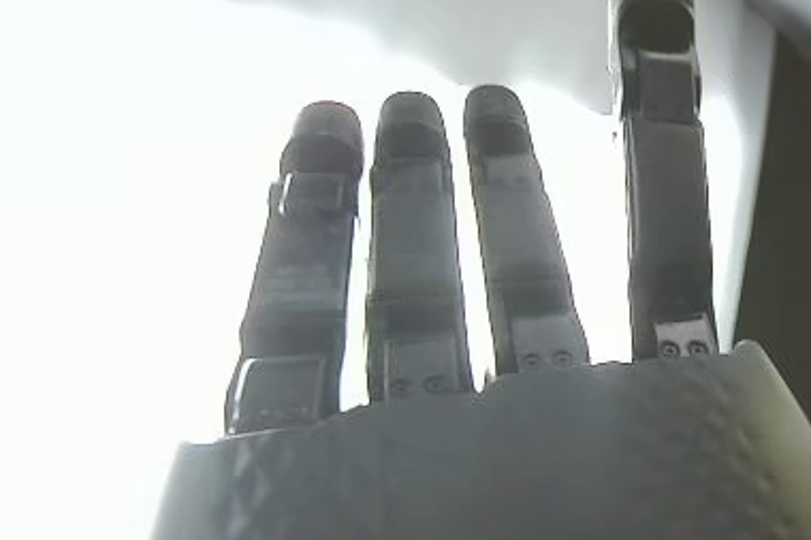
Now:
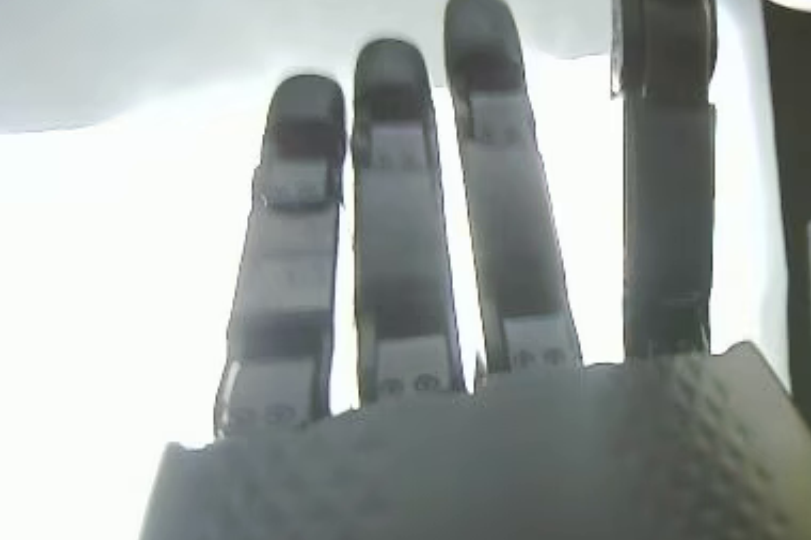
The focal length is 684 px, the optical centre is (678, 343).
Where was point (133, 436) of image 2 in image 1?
[66, 335]
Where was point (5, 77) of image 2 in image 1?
out of view
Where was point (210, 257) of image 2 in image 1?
[228, 177]
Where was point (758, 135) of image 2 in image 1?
[741, 258]
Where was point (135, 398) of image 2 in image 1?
[87, 293]
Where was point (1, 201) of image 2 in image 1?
[41, 34]
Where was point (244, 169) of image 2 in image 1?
[296, 105]
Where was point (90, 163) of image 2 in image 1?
[150, 36]
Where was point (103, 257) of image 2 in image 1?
[121, 133]
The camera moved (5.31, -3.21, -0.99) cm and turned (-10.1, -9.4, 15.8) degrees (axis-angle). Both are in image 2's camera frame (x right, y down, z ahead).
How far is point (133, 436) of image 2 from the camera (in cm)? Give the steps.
Match in image 1: (66, 335)
Lens distortion: too large to triangulate
Depth ≈ 28.3 cm
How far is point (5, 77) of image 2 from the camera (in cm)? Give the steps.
Match in image 1: out of view, so can't triangulate
Depth ≈ 24.2 cm
